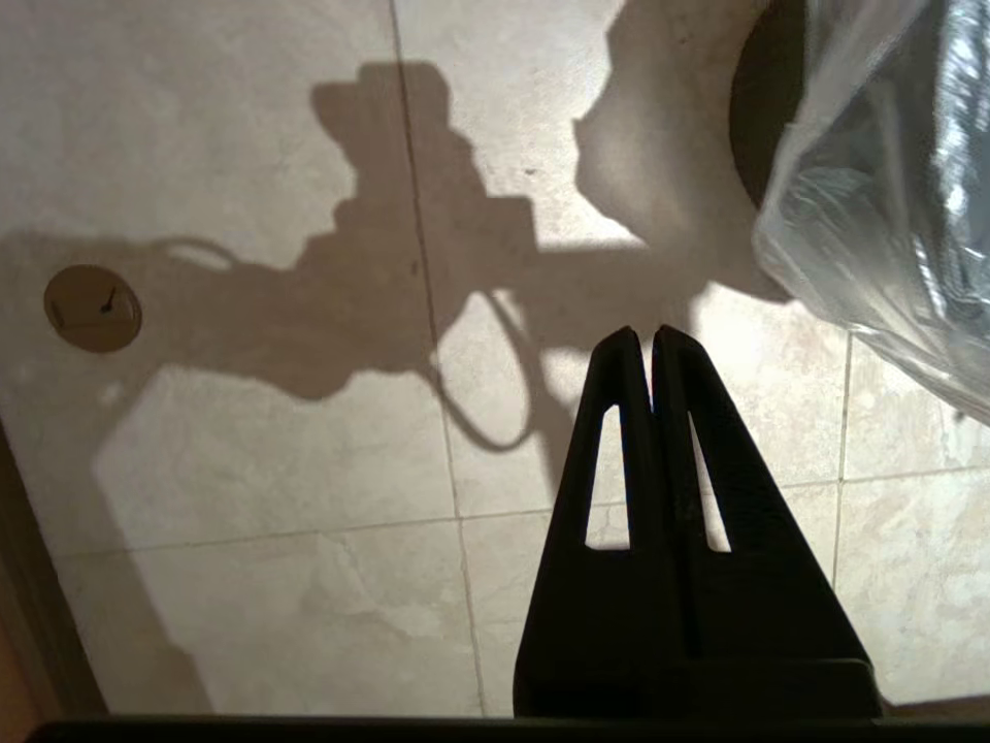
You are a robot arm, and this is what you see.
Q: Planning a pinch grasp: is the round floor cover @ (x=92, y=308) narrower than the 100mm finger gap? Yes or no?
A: yes
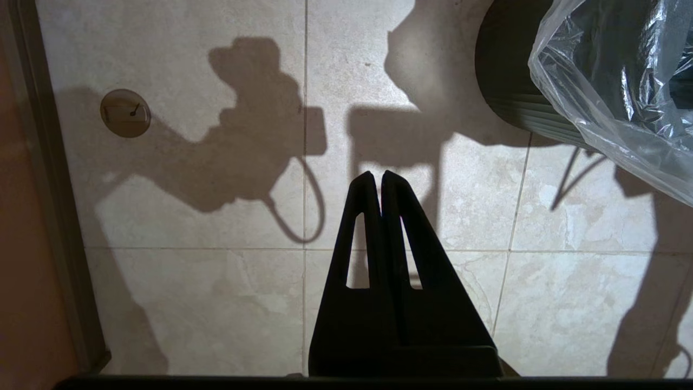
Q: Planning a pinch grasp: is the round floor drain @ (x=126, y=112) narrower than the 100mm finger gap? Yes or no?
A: yes
